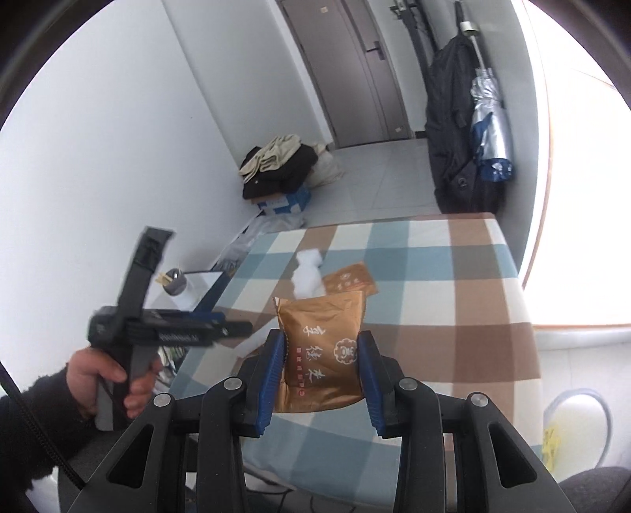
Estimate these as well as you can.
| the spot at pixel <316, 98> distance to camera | 81 inches. |
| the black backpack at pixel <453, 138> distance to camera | 15 inches. |
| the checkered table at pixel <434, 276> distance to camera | 11 inches. |
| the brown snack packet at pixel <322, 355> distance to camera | 4 inches. |
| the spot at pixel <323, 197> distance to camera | 62 inches. |
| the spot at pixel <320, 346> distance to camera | 4 inches. |
